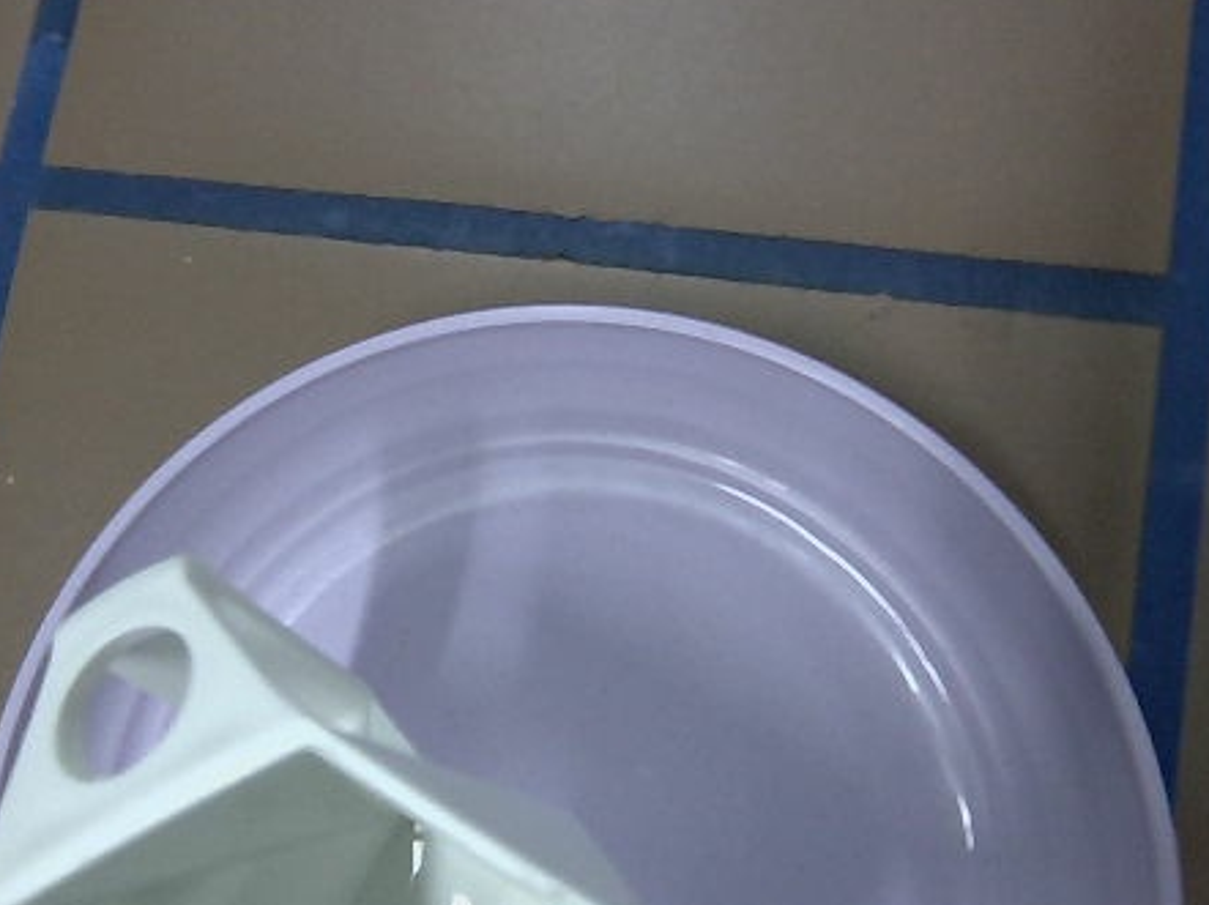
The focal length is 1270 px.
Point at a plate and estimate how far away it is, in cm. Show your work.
Position in the image: (660, 578)
Edges: (119, 513), (1173, 835)
Apparent span = √((1173 − 119)² + (835 − 513)²) = 1102 px
Physical span ≈ 18.2 cm
Distance from the camera = focal length × physical span / apparent span = 1270 × 18.2 / 1102 = 21.0 cm
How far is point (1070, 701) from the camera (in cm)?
20.2
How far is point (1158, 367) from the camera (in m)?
0.226
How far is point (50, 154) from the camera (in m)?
0.265
